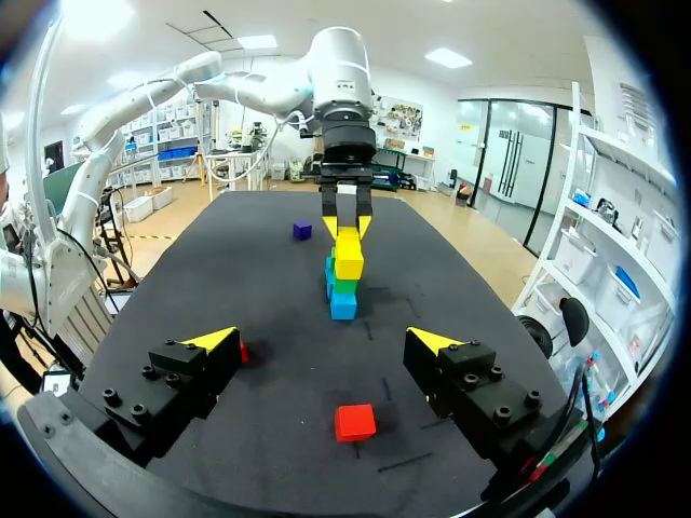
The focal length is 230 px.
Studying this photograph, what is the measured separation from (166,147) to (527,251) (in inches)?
259.48

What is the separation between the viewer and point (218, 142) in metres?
3.541

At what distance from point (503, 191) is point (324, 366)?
14.008ft

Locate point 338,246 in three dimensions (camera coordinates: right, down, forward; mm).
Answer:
(9, -6, 297)

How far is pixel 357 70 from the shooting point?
268mm

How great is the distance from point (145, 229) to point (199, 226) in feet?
7.593

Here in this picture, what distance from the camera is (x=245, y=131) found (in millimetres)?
1901

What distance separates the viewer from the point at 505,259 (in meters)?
2.093

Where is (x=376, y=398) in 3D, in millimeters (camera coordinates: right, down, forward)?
(47, 155, 200)

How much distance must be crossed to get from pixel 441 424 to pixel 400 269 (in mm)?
297

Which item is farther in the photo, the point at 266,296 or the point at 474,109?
the point at 474,109

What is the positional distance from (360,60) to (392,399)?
1.539ft

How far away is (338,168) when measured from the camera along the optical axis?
1.037 feet

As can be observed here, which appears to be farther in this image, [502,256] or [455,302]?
[502,256]

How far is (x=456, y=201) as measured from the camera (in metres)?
3.867

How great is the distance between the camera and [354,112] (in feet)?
0.956

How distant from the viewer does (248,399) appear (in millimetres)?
184

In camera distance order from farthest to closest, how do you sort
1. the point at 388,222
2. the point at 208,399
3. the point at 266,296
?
the point at 388,222, the point at 266,296, the point at 208,399

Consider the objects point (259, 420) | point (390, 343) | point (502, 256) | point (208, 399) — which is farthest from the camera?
point (502, 256)

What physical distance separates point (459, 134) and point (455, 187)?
47.43 inches

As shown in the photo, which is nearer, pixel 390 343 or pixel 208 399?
pixel 208 399

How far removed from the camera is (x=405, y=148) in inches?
161.70

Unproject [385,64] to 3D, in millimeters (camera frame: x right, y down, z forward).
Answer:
(1048, -3590, 3177)
